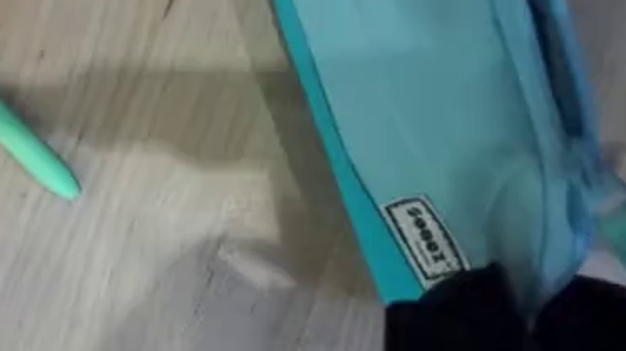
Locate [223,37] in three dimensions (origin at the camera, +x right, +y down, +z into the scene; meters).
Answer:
(-0.034, -0.052, 0.245)

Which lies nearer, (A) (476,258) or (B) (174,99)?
(A) (476,258)

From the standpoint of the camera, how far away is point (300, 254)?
24.6cm

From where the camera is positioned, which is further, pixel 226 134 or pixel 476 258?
pixel 226 134

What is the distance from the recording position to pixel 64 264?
0.24 meters

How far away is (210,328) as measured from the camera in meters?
0.24

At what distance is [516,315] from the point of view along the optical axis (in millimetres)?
152

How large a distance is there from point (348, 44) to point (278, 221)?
8.4 centimetres

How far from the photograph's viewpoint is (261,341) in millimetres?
243

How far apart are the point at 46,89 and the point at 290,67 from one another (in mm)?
89

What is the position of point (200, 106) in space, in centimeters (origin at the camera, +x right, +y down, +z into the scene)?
(-4.3, -2.6, 24.3)

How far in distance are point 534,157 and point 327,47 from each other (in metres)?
0.07

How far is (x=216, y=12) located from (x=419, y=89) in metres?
0.10

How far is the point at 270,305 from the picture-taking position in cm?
24.4

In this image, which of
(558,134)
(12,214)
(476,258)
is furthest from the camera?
(12,214)

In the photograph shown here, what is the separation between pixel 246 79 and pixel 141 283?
8.9cm

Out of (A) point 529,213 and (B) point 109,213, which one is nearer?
(A) point 529,213

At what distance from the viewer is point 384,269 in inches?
8.03

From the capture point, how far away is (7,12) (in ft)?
0.78

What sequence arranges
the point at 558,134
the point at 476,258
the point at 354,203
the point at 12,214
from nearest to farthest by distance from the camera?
the point at 558,134
the point at 476,258
the point at 354,203
the point at 12,214

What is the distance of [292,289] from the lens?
24.5cm

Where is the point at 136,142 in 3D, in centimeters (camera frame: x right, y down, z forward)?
(-6.6, -1.2, 24.0)

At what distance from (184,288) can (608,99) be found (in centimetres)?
19.8
